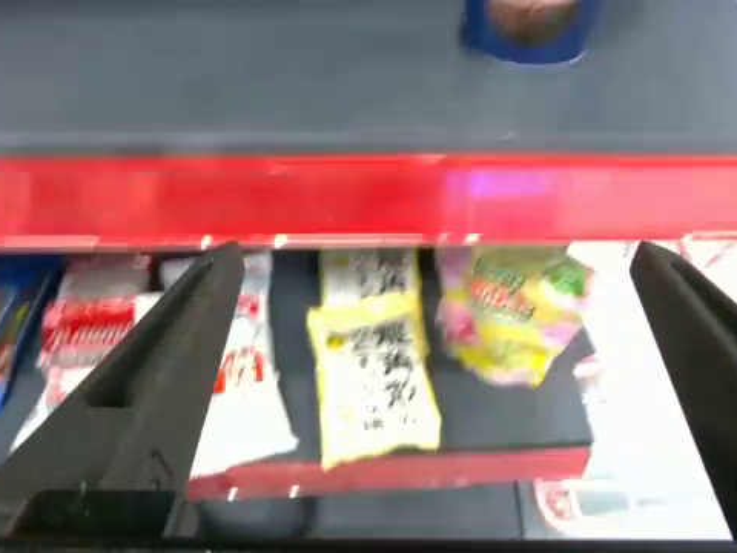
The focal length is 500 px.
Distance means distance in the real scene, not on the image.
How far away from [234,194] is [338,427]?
0.198 m

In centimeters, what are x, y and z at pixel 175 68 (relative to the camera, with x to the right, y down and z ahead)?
(-8.9, -9.6, 23.9)

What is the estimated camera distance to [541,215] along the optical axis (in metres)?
0.213

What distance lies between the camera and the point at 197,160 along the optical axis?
0.201m

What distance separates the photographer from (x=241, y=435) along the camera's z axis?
33.4 centimetres

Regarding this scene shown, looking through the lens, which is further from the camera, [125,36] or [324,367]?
[324,367]

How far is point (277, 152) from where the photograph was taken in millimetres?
202

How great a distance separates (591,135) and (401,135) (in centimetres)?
7.9

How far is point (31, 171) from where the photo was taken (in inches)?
8.01

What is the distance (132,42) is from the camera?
0.837ft

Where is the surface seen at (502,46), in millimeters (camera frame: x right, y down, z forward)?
(66, -112, 242)

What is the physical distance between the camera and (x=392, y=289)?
0.401m

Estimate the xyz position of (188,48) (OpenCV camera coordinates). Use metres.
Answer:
(-0.088, -0.111, 0.252)

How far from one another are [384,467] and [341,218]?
201mm

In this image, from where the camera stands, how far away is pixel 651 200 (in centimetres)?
20.9

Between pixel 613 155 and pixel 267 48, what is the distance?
16.9 cm

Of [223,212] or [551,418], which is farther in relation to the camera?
[551,418]

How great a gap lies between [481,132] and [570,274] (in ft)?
0.475

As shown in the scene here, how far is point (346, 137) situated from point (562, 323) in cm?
18.9

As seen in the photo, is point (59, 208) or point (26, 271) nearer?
point (59, 208)

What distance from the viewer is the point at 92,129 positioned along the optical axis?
20.9 cm
